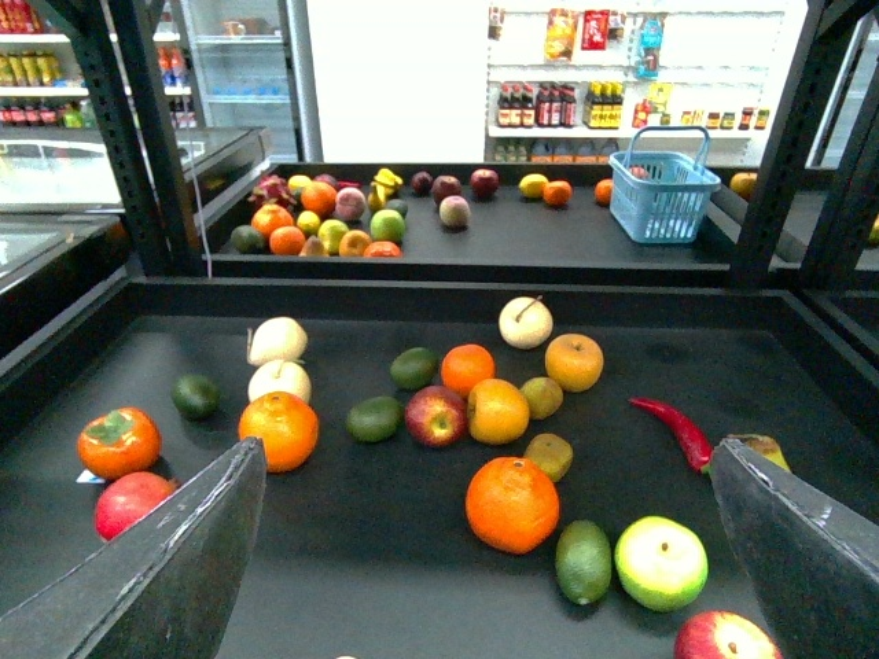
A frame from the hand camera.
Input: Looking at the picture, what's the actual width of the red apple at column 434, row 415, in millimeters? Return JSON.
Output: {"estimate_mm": 78}
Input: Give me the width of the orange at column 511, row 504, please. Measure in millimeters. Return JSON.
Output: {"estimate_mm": 94}
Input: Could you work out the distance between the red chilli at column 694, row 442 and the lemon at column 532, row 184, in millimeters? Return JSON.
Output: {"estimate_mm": 1069}
